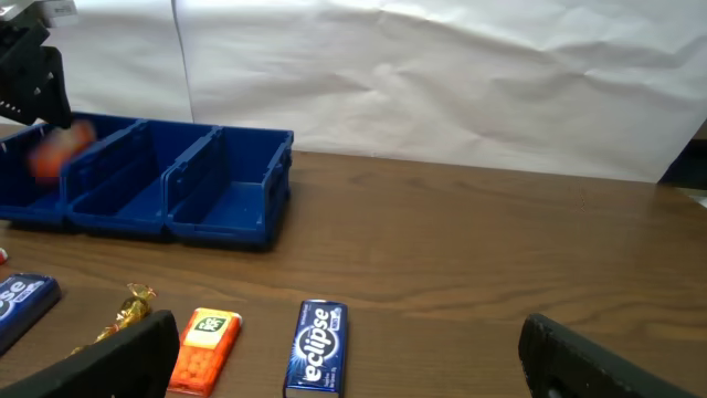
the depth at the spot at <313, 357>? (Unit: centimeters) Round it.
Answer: roughly 26 cm
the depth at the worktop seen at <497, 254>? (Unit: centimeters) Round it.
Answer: roughly 41 cm
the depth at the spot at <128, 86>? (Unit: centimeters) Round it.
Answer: roughly 58 cm
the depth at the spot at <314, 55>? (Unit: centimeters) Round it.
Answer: roughly 54 cm
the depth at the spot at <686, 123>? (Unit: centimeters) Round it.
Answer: roughly 56 cm
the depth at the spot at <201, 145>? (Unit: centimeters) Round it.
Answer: roughly 41 cm
